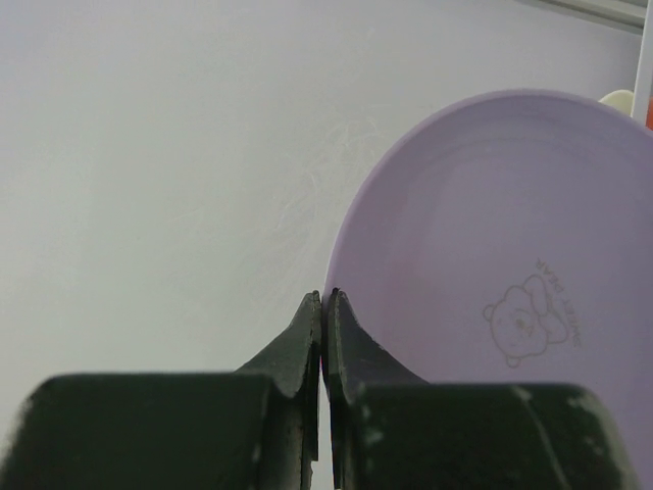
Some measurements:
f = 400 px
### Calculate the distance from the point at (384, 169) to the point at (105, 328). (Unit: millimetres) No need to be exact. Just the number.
430

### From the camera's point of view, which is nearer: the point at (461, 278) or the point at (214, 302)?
point at (461, 278)

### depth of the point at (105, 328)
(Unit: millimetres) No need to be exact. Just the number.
464

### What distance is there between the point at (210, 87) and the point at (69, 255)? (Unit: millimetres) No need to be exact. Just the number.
250

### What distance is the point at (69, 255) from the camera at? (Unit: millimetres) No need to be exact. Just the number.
452

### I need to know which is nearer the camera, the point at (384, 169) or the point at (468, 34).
point at (384, 169)

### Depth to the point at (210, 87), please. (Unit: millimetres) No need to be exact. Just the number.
437

